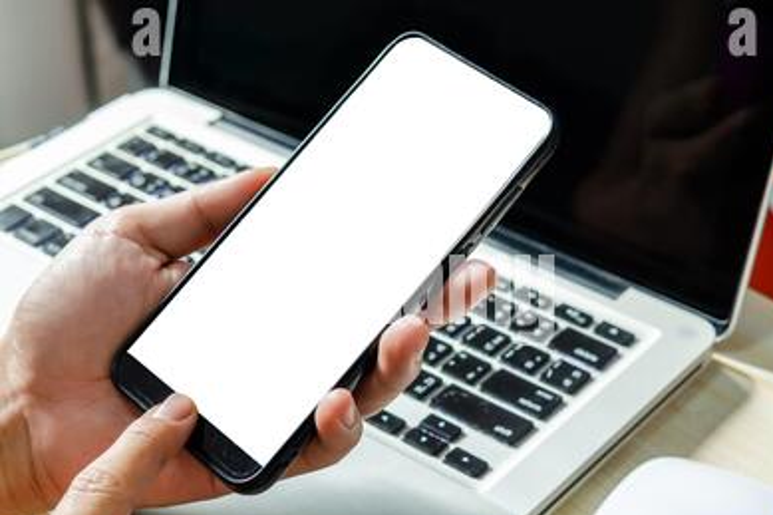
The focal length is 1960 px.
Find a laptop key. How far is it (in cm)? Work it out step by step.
Location: (483, 414)
Opposite edges: (438, 394), (529, 434)
Size in pixels = sqrt((529 - 438)**2 + (434 - 394)**2) = 99 px
Actual size ~ 3.6 cm
Depth = focal length * actual size / size in pixels = 1960 * 3.6 / 99 = 71.3 cm
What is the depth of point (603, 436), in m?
0.713
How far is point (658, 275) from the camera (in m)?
0.776
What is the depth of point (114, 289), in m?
0.715
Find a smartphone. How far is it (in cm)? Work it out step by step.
Location: (334, 253)
Opposite edges: (191, 448), (493, 78)
Size in pixels = sqrt((493 - 191)**2 + (448 - 78)**2) = 478 px
Actual size ~ 16.9 cm
Depth = focal length * actual size / size in pixels = 1960 * 16.9 / 478 = 69.3 cm
